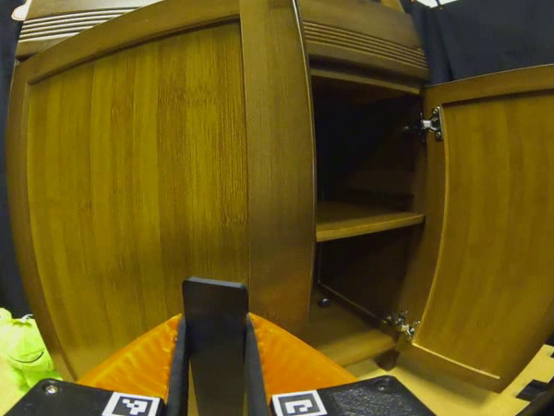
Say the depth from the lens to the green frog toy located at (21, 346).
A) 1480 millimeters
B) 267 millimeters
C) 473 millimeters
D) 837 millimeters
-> B
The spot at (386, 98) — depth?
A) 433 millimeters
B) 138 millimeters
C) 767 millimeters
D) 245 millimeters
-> A
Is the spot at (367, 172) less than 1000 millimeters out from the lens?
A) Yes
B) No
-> A
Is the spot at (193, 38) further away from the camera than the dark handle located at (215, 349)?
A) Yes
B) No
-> A
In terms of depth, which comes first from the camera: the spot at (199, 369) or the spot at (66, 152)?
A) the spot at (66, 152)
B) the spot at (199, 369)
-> B
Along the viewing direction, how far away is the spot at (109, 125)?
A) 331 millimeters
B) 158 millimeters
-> B
